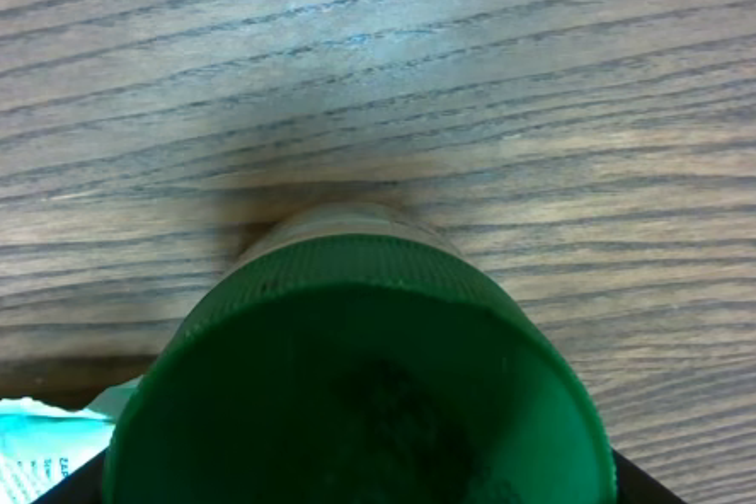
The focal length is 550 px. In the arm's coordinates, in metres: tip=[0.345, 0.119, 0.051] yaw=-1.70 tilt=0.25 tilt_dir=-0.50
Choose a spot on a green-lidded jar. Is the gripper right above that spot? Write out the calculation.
Green-lidded jar: at (361, 424)
Spot straight below the gripper: (351, 340)
Gap right in the image ~ -0.004 m
Gap up in the image ~ 0.021 m, ignoring height (the point only appears below the landing spot because of the viewpoint)
Image right, in the arm's axes = (cos(yaw), sin(yaw)) = (cos(-1.70), sin(-1.70)) = (-0.129, -0.992)
Image up, in the arm's axes = (-sin(yaw), cos(yaw)) = (0.992, -0.129)
Move = gap right * image right + gap up * image up = -0.004 * (-0.129, -0.992) + 0.021 * (0.992, -0.129) = (0.021, 0.001) m
Goal = tip + move = (0.345, 0.119) + (0.021, 0.001) = (0.366, 0.120) m
Distance to move = sqrt(0.021**2 + 0.001**2) = 0.021 m
Lined up (within 0.02 m)? 0.021 >= 0.02, so no
